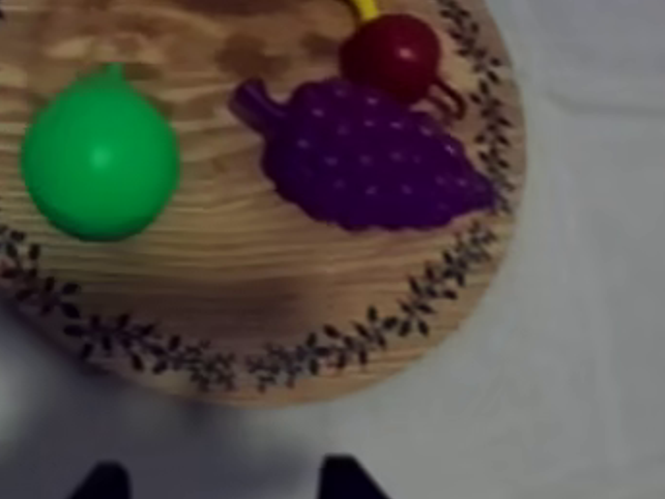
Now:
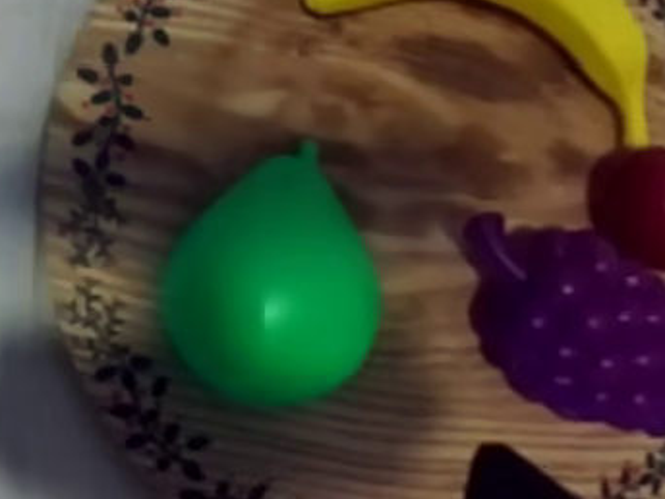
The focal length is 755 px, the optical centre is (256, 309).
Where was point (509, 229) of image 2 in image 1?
[276, 97]
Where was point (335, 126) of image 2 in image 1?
[132, 52]
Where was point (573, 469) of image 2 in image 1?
[381, 272]
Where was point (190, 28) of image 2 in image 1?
[16, 4]
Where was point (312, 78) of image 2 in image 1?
[110, 23]
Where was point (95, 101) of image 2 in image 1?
out of view
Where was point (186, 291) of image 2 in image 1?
[36, 154]
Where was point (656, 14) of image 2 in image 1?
out of view
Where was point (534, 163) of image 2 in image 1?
[292, 53]
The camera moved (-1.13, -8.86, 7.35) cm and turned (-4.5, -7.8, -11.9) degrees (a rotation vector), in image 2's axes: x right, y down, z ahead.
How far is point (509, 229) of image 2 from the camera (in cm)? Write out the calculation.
Match in image 1: (276, 97)
Lens distortion: too large to triangulate
Depth by eye: about 26.7 cm
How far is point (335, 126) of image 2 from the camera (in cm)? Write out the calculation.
Match in image 1: (132, 52)
Lens distortion: too large to triangulate
Depth by eye: about 25.8 cm
